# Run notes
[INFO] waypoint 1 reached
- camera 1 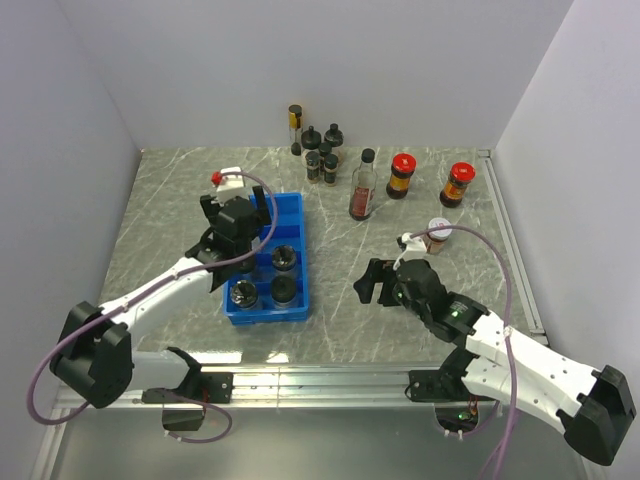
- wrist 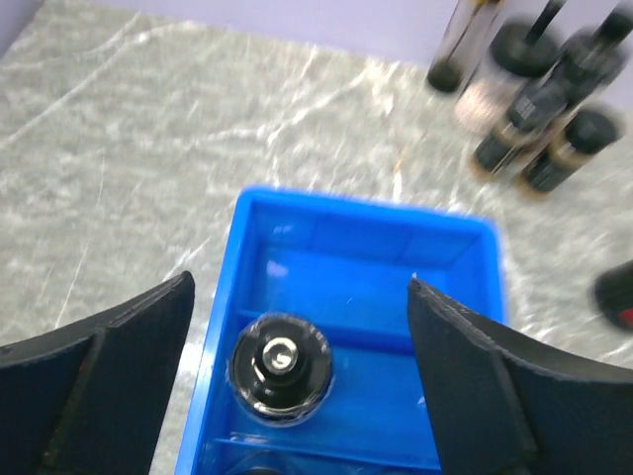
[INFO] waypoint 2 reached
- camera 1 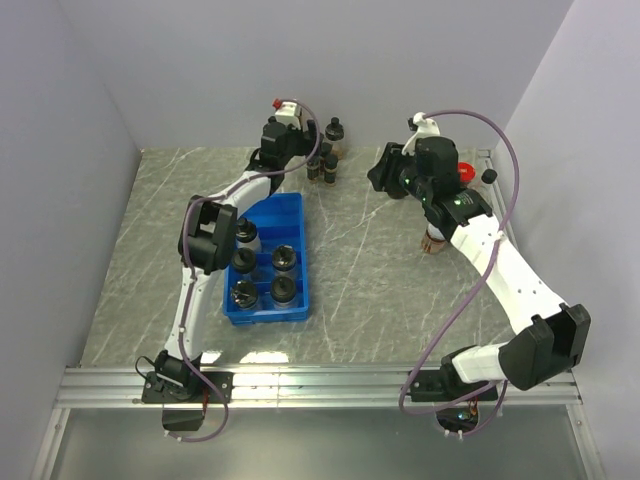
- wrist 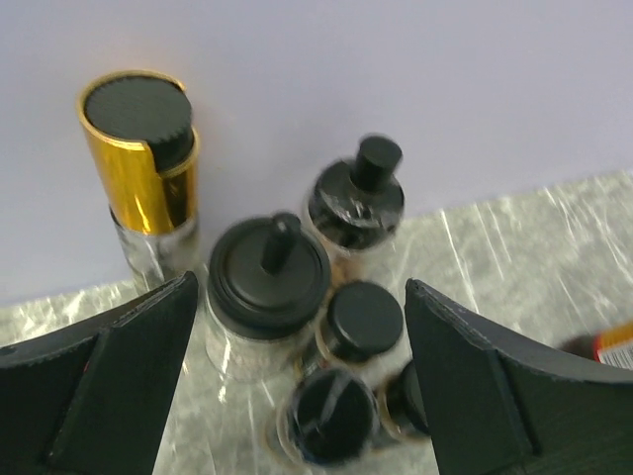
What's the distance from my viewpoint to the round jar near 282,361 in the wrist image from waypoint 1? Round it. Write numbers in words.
twenty-one centimetres

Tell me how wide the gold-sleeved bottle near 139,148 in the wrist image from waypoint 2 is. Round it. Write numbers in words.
four centimetres

